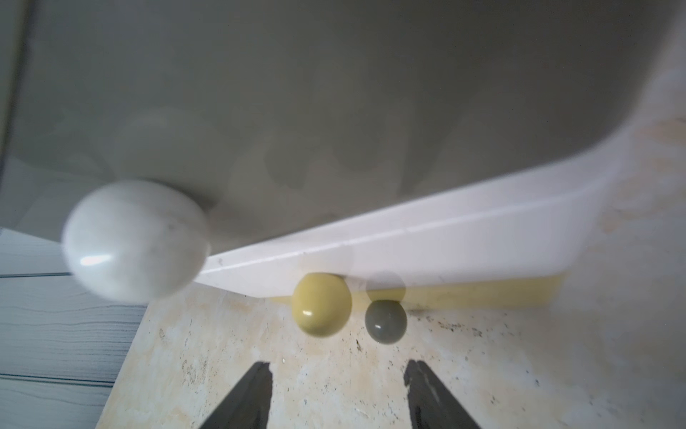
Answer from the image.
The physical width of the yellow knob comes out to three centimetres.
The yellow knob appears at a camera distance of eleven centimetres.
